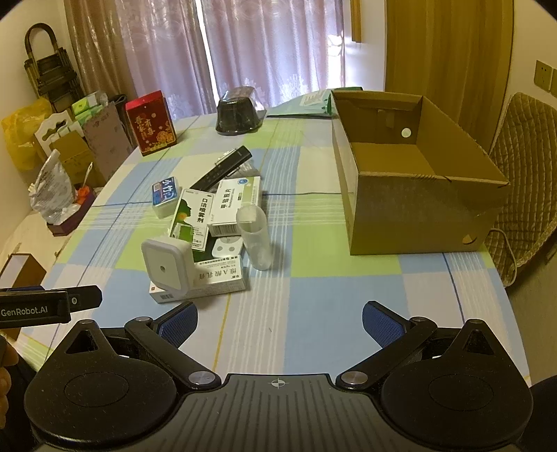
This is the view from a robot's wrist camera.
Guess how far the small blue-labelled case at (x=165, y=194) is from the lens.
Roughly 44.1 centimeters.
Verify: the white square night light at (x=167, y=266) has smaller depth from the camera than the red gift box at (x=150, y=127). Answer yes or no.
Yes.
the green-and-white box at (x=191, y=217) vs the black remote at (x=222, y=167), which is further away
The black remote.
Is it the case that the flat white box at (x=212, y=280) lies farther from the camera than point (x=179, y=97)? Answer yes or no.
No.
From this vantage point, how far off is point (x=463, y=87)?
Roughly 59.0 centimeters.
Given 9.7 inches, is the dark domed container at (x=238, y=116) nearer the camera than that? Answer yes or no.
No.
